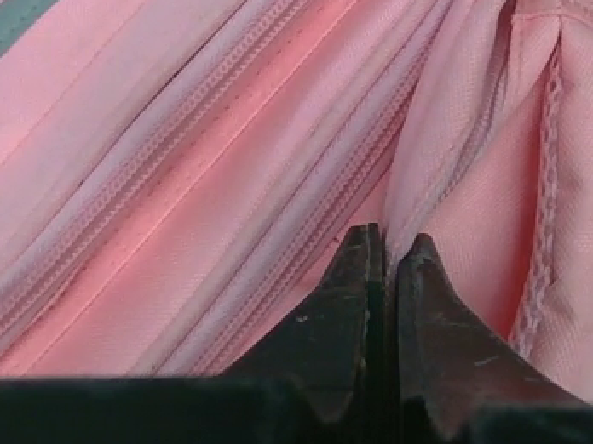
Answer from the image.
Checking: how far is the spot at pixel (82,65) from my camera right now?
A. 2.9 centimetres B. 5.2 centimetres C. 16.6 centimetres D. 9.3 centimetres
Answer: C. 16.6 centimetres
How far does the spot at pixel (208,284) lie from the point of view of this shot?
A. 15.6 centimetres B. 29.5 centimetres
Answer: A. 15.6 centimetres
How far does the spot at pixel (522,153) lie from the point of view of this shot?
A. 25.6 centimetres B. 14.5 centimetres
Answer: B. 14.5 centimetres
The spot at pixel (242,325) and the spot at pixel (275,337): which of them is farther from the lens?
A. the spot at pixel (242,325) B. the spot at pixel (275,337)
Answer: A. the spot at pixel (242,325)
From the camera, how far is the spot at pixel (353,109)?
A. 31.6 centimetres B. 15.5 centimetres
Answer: B. 15.5 centimetres
